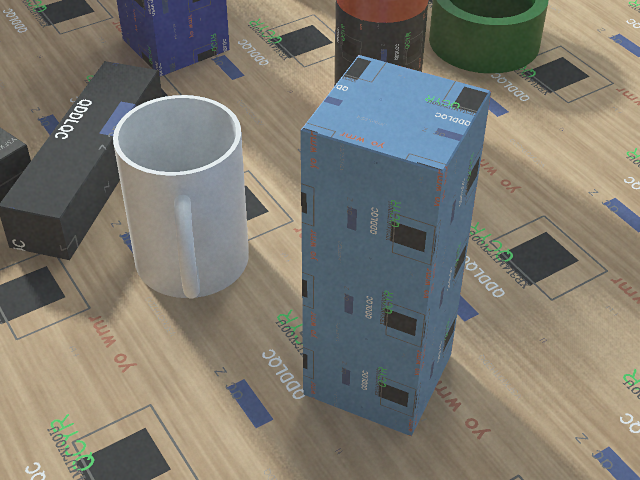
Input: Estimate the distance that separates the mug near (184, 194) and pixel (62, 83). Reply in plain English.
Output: The mug near (184, 194) and pixel (62, 83) sit about 290 mm from each other.
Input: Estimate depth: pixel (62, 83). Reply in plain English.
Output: The picture puts pixel (62, 83) at a depth of 850 mm.
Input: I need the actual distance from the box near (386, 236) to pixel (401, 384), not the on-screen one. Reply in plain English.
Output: A string stretched from the box near (386, 236) to pixel (401, 384) would measure 112 mm.
